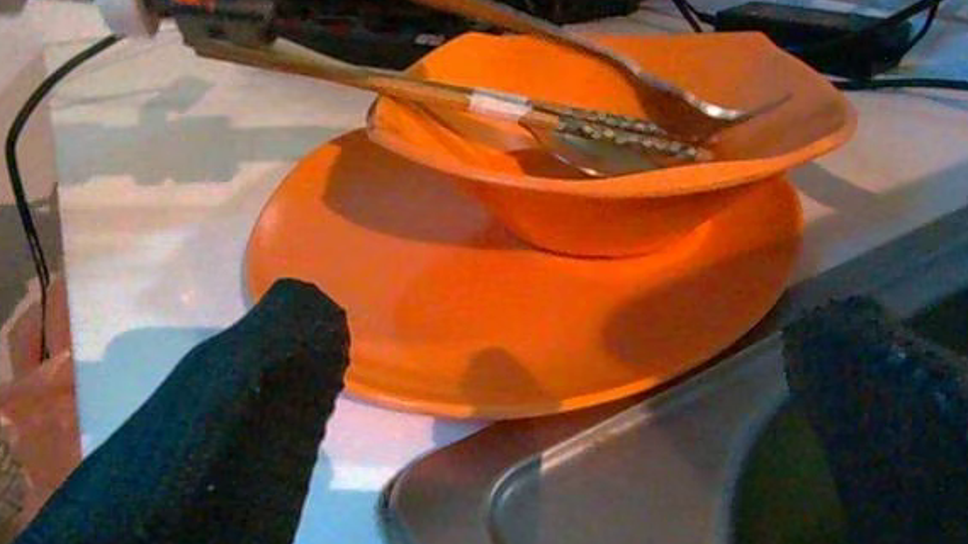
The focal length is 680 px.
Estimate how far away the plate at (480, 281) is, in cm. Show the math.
True span ~ 19.3 cm
Endpoints: (246, 256), (764, 313)
Span in pixels = sqrt((764 - 246)**2 + (313 - 256)**2) = 521 px
Depth = focal length * true span / span in pixels = 680 * 19.3 / 521 = 25.2 cm
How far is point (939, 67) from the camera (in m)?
0.465
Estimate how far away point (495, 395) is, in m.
0.202
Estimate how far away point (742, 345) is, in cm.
23.2
